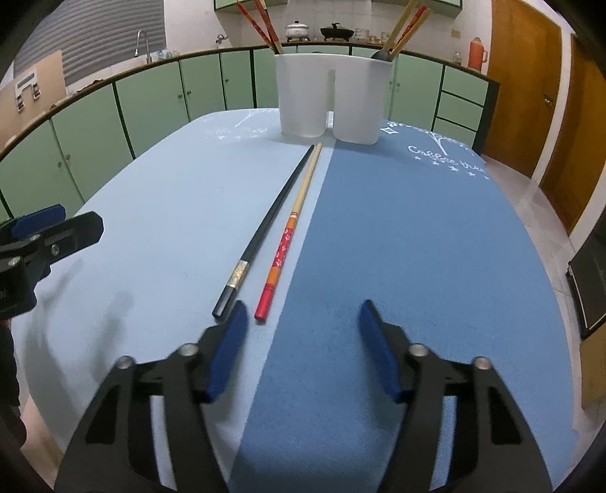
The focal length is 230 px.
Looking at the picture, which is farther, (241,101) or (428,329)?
(241,101)

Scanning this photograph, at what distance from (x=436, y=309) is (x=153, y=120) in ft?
5.472

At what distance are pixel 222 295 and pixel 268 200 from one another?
0.098 metres

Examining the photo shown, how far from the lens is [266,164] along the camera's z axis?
244 millimetres

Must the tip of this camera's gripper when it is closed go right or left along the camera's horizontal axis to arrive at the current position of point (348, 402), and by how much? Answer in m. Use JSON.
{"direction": "right", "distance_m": 0.020}

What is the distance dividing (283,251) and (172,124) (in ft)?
5.373

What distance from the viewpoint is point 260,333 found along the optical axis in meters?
0.117

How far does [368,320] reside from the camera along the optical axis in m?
0.105

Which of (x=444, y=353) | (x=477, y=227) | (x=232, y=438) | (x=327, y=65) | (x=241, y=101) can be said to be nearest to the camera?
(x=232, y=438)

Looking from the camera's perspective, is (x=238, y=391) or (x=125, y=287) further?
(x=125, y=287)

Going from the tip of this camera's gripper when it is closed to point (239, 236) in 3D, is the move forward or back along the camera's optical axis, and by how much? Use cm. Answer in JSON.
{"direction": "forward", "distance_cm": 3.8}

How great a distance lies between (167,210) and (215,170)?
0.248 feet

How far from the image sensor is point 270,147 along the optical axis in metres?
0.277

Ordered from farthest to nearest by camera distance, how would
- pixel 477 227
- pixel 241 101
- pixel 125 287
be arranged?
pixel 241 101 → pixel 477 227 → pixel 125 287

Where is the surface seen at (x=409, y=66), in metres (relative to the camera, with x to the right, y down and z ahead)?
(0.793, -1.358, 1.209)

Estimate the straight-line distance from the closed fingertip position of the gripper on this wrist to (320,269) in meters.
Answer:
0.030

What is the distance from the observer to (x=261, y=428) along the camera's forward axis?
0.268 ft

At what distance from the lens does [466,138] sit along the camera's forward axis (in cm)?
137.7

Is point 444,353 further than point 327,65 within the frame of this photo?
No

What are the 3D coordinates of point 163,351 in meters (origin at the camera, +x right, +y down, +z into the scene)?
(-0.080, 0.059, 0.105)

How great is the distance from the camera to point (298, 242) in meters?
0.162

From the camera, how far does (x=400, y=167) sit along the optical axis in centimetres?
24.4

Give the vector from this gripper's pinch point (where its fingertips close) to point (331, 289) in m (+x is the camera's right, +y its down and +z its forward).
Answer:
(0.015, -0.012, 0.007)

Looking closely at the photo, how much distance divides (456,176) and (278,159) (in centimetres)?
22.5

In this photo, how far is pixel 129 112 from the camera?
91.2cm

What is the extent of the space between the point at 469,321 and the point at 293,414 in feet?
0.388

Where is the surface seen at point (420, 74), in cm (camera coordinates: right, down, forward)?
(87.6, -129.8, 121.4)
